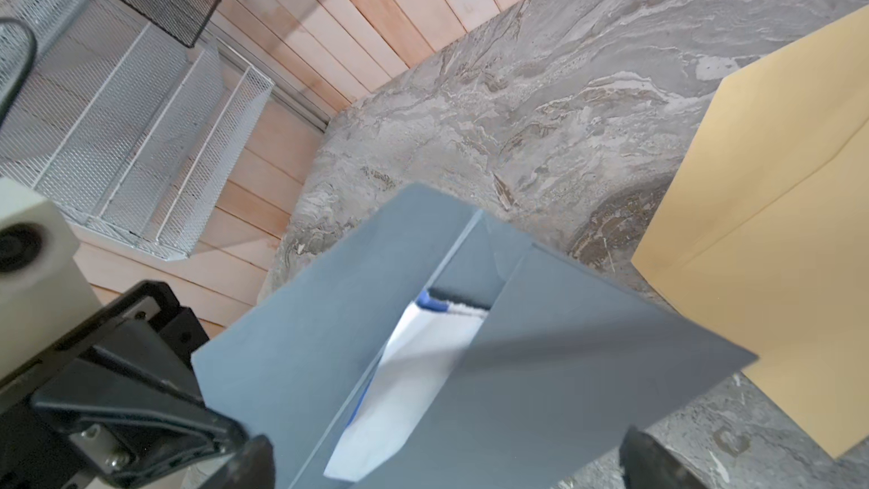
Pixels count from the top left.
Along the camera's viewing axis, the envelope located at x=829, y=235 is 19.9 centimetres out.
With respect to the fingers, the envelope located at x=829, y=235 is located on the right.
